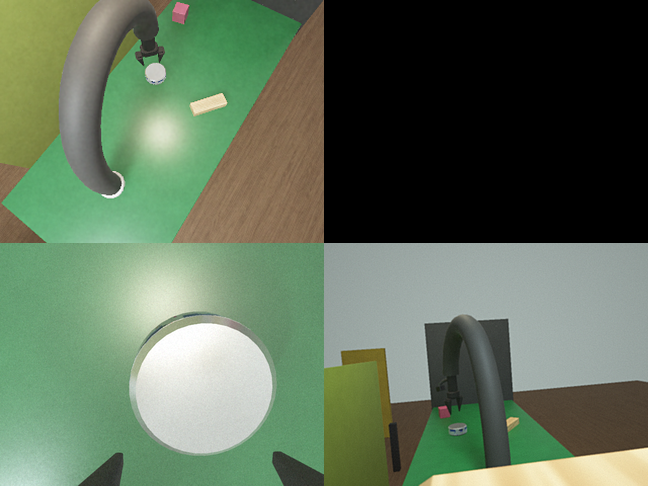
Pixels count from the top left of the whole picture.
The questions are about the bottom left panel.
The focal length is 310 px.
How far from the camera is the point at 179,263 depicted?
0.188 meters

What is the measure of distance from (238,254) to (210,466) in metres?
0.147

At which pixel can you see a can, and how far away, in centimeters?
[202, 384], 17.1 centimeters

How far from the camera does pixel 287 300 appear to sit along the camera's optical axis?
0.639 feet

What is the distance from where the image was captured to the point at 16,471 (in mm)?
221

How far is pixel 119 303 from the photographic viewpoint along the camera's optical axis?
0.193 m

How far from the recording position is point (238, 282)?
0.192m

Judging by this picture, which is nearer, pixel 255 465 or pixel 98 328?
pixel 98 328

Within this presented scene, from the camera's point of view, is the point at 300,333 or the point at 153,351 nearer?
the point at 153,351

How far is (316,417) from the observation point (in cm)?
21.5

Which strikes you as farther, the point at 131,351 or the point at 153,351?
the point at 131,351

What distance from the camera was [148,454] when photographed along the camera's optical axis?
0.721ft

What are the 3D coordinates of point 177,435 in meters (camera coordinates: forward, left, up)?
(0.178, -0.009, -0.041)

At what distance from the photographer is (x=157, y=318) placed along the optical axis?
0.643 feet

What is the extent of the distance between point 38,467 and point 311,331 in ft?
0.693

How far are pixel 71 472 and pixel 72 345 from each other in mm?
94

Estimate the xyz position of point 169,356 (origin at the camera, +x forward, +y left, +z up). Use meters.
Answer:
(0.166, -0.004, 0.005)

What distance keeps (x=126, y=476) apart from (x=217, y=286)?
0.148 m
